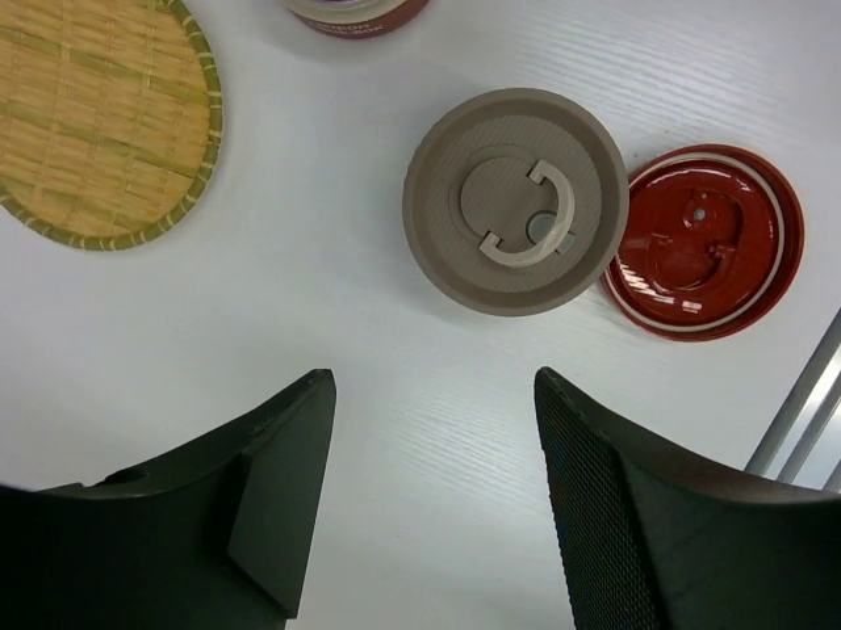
The round yellow woven plate near (92, 124) sits toward which compass direction, east or west, if this photo was taken with the camera level and looking south?
Options: east | west
-> east
To move the round yellow woven plate near (92, 124) off the picture by the shortest route, should it be slid right or left?
Options: left | right
-> left
